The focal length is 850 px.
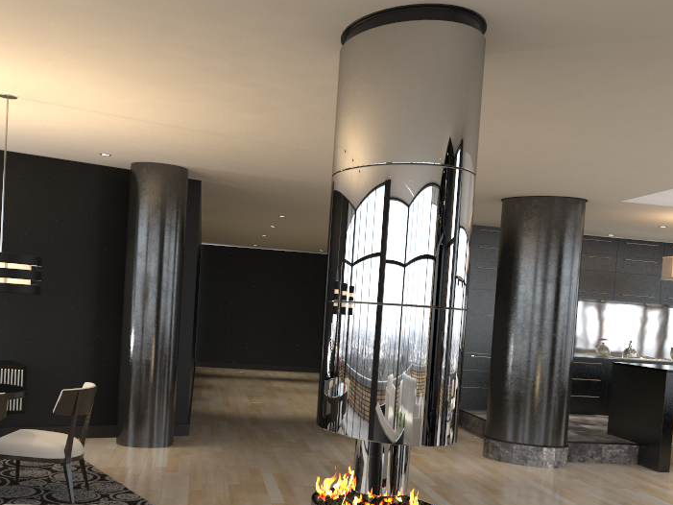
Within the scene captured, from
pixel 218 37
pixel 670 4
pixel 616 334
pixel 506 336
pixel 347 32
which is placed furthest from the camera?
pixel 616 334

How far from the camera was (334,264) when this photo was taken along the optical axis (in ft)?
12.8

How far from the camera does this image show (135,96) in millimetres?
5686

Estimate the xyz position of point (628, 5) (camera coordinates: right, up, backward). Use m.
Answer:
(1.17, 0.98, -3.48)

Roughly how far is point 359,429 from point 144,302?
196 inches

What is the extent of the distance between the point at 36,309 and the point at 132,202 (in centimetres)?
139

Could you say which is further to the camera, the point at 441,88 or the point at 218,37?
the point at 218,37

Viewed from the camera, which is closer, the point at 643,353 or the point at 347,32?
the point at 347,32

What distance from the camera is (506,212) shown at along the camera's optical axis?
8878 millimetres

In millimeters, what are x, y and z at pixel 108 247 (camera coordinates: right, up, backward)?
(-2284, 41, -8689)

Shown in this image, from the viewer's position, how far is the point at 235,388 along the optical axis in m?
14.5

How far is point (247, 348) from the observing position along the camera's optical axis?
1912cm

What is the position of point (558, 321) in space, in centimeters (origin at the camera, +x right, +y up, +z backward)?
(223, -69, -843)

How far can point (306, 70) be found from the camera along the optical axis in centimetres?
478

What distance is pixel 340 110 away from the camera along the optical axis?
4011 millimetres

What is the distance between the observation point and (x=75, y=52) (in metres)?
4.78

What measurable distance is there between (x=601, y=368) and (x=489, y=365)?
1.66m

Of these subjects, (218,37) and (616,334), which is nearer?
(218,37)

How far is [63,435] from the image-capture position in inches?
237

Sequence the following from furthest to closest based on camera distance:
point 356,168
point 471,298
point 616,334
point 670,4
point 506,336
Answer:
point 616,334, point 471,298, point 506,336, point 356,168, point 670,4

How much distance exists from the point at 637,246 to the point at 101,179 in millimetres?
7351

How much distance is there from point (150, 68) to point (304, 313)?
14576mm

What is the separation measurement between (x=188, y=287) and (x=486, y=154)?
151 inches
